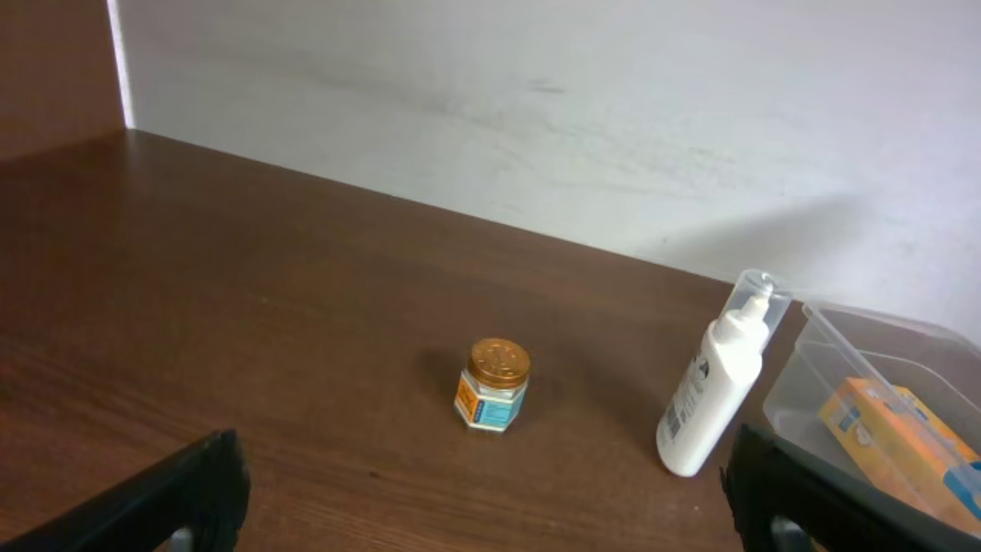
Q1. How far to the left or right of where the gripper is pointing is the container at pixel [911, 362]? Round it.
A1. Just about 32cm to the right.

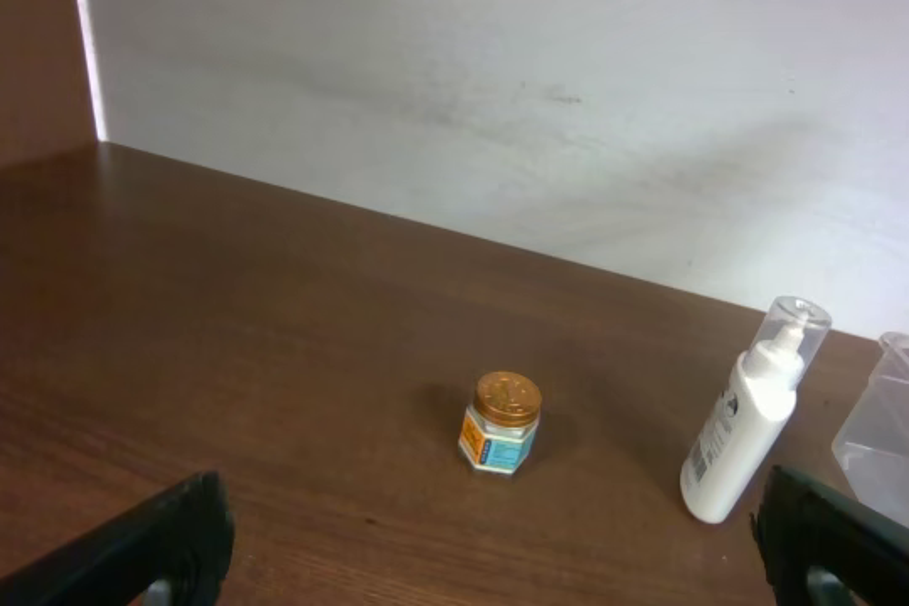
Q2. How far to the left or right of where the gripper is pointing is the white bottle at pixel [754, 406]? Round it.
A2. Just about 13cm to the right.

